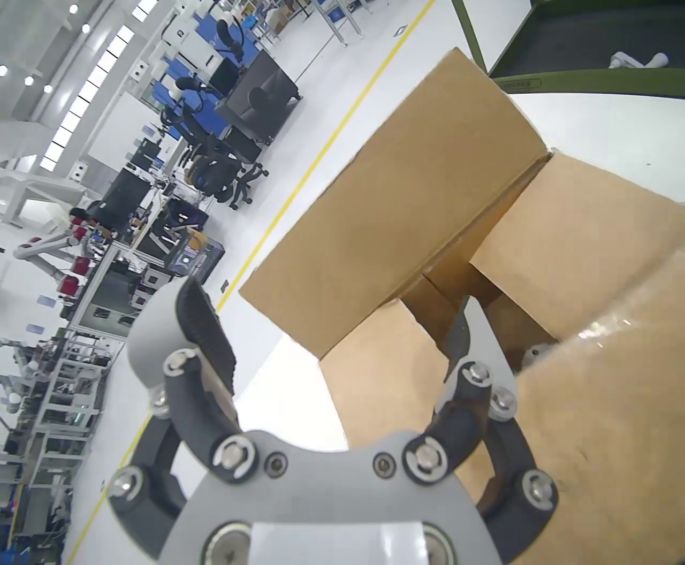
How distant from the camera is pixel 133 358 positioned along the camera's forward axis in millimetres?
85

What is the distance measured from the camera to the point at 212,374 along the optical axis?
0.287ft

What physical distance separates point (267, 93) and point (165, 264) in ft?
7.47

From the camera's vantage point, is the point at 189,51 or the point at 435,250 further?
the point at 189,51

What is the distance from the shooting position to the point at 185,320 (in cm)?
9.0

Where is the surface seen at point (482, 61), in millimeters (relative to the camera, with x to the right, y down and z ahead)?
(412, -615, 658)

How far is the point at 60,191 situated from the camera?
4.66m

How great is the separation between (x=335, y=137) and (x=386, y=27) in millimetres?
1526

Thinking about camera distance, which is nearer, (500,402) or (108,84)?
(500,402)

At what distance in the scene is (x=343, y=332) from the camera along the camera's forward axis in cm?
27.8

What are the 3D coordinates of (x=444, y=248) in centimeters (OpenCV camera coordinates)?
(11.4, -3.7, 26.1)

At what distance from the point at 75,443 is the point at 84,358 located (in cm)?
135.0

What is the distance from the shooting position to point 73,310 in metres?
2.62

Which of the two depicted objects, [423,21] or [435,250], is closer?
[435,250]

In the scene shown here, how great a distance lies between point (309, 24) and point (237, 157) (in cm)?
399.3

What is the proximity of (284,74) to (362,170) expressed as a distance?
11.892ft

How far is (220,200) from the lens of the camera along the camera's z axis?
9.533 ft

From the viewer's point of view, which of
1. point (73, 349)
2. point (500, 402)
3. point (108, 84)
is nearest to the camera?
point (500, 402)

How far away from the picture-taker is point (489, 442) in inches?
3.05

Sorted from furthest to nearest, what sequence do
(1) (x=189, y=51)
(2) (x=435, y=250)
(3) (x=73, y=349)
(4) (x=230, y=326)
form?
(3) (x=73, y=349)
(1) (x=189, y=51)
(4) (x=230, y=326)
(2) (x=435, y=250)

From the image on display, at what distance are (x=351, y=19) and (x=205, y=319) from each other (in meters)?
3.82

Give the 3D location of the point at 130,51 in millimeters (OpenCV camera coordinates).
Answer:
(-4127, -4750, 4668)

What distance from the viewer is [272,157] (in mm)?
2965
